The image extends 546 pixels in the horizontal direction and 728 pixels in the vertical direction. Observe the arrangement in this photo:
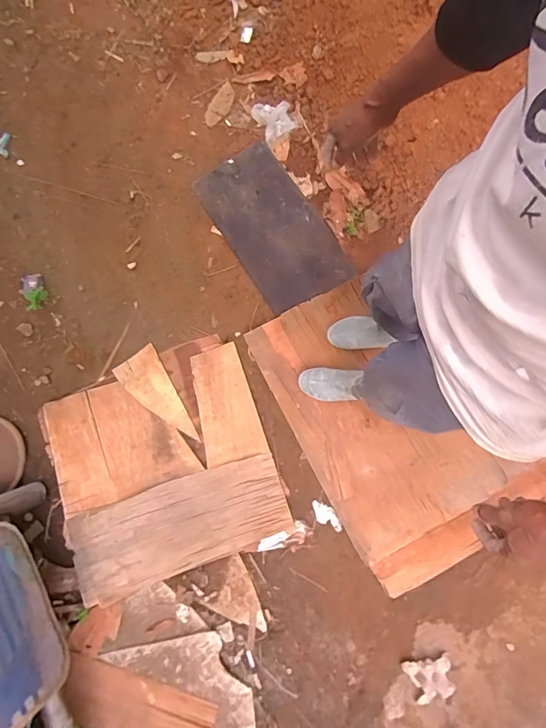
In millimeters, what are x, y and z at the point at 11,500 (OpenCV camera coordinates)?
(-712, 362, 1212)

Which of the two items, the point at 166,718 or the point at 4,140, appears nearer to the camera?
the point at 166,718

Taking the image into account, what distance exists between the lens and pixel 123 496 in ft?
4.256

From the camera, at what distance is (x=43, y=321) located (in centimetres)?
135.6

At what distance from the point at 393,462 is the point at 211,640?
700 mm

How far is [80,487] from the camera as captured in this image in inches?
50.44

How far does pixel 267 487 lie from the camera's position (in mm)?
1303

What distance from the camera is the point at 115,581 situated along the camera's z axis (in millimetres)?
1268

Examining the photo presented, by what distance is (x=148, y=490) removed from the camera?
131.0cm

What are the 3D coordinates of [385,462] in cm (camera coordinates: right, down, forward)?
(33.0, 27.7, 132.4)

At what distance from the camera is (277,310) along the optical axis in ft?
4.396

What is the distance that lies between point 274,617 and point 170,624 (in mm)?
288

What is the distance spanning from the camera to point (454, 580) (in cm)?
129.1

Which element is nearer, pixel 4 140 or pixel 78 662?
pixel 78 662

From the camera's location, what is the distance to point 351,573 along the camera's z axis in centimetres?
130.4

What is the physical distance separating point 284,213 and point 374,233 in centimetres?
29.6

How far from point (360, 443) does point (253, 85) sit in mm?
1234

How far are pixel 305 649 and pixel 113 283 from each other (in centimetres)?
120.9

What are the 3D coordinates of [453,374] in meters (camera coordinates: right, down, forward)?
(0.213, 0.009, 0.519)

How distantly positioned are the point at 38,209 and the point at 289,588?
4.634 feet
